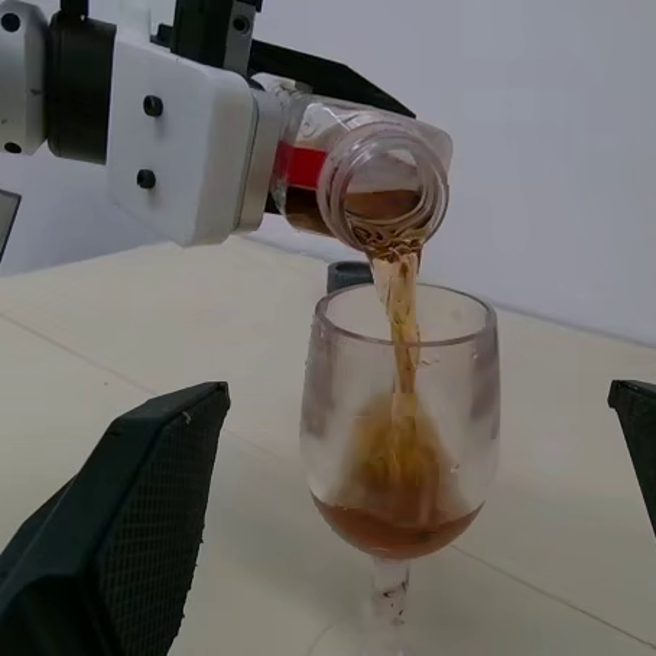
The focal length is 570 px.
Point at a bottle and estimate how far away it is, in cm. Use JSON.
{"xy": [359, 169], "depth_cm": 15.1}
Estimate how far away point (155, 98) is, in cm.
14.6
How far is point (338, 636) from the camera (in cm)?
26.2
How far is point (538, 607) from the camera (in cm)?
28.1
